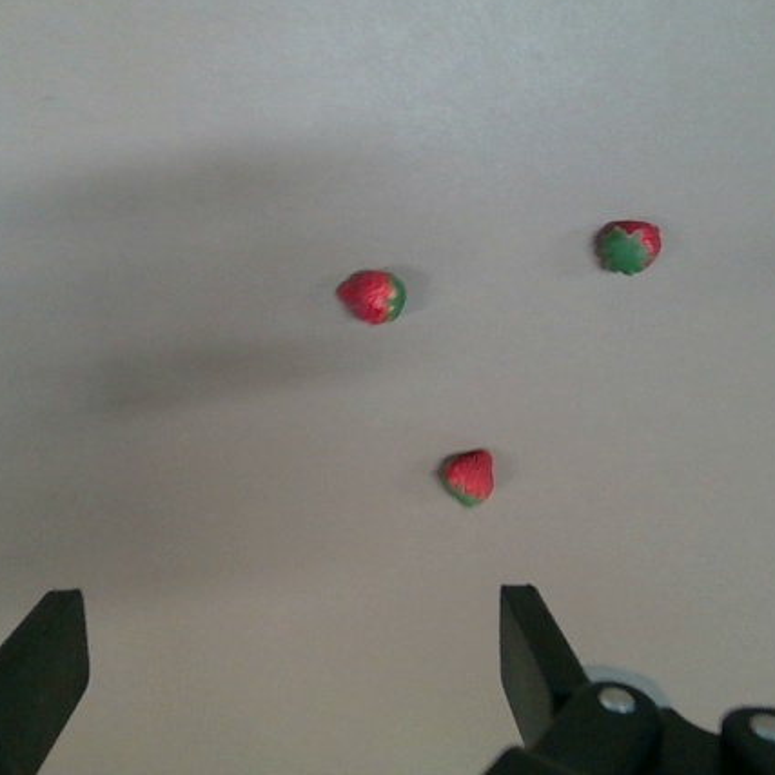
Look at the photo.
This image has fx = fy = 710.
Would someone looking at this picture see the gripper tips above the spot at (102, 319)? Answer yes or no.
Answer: no
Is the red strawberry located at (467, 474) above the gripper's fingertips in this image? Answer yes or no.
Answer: yes
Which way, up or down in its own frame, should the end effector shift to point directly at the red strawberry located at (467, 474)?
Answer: down
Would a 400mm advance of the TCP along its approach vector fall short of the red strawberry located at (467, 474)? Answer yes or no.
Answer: no
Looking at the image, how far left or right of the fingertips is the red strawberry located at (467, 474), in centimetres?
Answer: right 9cm
